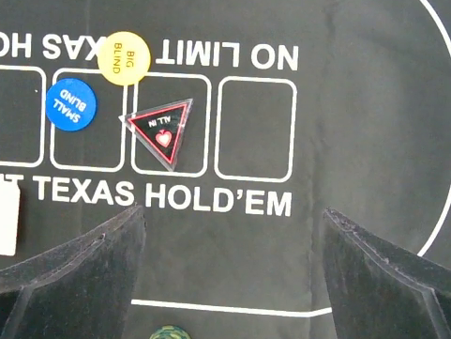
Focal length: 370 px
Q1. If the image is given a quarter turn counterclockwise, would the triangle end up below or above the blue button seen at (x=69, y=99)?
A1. above

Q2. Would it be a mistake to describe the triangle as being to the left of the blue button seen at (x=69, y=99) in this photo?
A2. yes

